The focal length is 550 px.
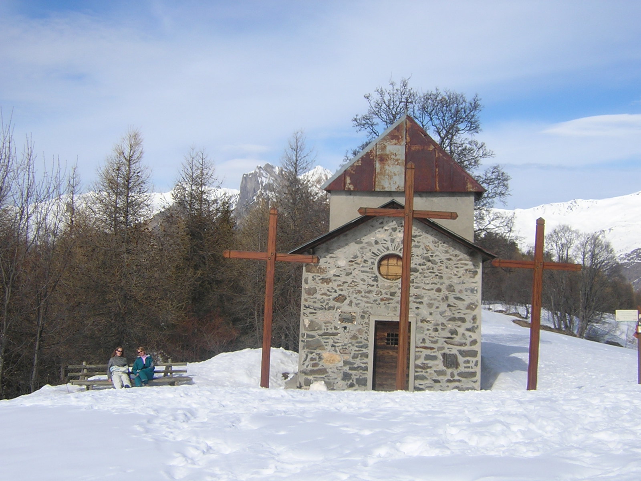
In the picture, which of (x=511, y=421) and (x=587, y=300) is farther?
(x=587, y=300)

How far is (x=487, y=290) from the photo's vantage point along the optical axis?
56.2 metres

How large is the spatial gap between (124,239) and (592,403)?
19.7 meters

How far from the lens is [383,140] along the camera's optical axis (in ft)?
54.4

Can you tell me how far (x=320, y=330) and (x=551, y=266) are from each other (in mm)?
5626

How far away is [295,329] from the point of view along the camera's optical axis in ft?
96.2

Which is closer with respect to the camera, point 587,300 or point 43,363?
point 43,363

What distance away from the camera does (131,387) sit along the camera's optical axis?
11781 millimetres

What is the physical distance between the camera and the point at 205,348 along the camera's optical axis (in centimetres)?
2767

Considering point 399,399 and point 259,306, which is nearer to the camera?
point 399,399

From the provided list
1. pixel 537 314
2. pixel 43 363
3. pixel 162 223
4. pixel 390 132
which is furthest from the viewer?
pixel 162 223

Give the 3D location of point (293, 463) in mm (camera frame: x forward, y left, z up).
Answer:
(5555, 267, -2240)

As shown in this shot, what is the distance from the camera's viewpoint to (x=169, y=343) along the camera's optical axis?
26.6 meters

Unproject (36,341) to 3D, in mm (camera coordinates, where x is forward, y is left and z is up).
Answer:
(17766, 9118, -3232)

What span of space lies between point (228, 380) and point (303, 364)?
110 inches

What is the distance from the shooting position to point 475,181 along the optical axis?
1612 cm

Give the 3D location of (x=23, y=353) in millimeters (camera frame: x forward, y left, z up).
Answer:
(17875, 9574, -3640)

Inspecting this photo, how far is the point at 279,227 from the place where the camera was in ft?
99.5

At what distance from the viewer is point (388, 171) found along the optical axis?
53.2 ft

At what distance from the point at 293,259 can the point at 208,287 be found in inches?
709

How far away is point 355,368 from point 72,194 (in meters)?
14.1

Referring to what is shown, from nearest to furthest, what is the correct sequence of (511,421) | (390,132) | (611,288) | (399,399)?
(511,421), (399,399), (390,132), (611,288)

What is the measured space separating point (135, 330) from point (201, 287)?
24.6 feet
